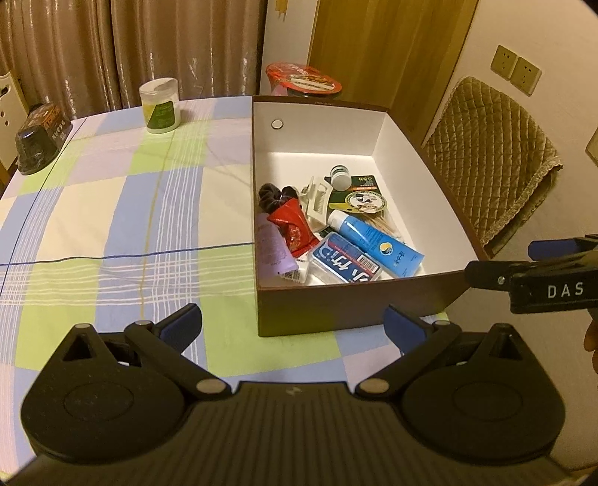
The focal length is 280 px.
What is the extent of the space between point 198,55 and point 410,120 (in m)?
1.119

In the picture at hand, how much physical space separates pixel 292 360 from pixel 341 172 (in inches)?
11.18

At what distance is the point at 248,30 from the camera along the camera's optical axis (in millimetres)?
1105

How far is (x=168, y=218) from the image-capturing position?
37.9 centimetres

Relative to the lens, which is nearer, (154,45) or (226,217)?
(226,217)

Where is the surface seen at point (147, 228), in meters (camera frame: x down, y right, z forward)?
(-0.015, -0.211, 0.363)

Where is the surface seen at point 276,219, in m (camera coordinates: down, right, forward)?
(-0.024, -0.022, 0.351)

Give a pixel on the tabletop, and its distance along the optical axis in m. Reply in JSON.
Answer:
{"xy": [112, 209], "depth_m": 0.374}

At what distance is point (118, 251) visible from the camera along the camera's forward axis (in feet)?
1.095

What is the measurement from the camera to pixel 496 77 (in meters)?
0.537

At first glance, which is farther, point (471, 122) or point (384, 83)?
point (384, 83)

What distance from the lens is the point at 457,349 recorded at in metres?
0.078

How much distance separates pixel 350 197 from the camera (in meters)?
0.420

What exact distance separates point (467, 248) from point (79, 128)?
82.4 cm

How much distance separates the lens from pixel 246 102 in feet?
2.009

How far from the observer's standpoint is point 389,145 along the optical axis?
0.453 m

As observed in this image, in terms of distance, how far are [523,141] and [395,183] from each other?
415 mm

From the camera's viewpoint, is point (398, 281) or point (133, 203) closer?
point (398, 281)
